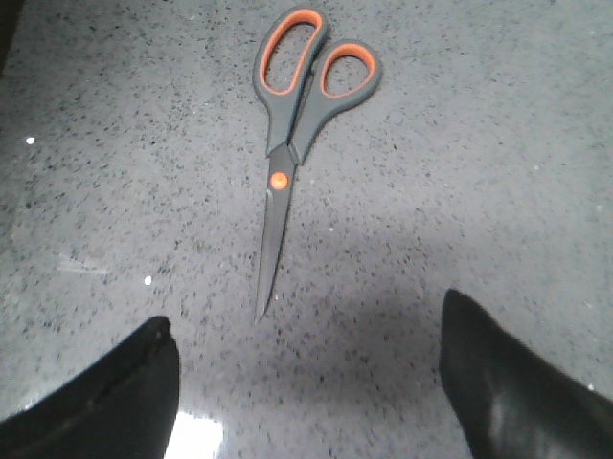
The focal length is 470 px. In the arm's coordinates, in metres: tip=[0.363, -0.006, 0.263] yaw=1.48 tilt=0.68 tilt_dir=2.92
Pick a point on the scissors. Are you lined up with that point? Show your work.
Scissors: at (292, 129)
Going straight down, the gripper lands at: (285, 362)
Gap right in the image ≈ 0.004 m
Gap up in the image ≈ 0.136 m
Image right, in the arm's axes = (cos(yaw), sin(yaw)) = (cos(1.48), sin(1.48)) = (0.091, 0.996)
Image up, in the arm's axes = (-sin(yaw), cos(yaw)) = (-0.996, 0.091)
Move = gap right × image right + gap up × image up = 0.004 × (0.091, 0.996) + 0.136 × (-0.996, 0.091) = (-0.135, 0.016) m
Goal = tip + move = (0.363, -0.006) + (-0.135, 0.016) = (0.228, 0.010) m
Length of the move = √((-0.135)² + 0.016²) = 0.136 m
Lined up (within 0.02 m)? 0.136 ≥ 0.02, so no
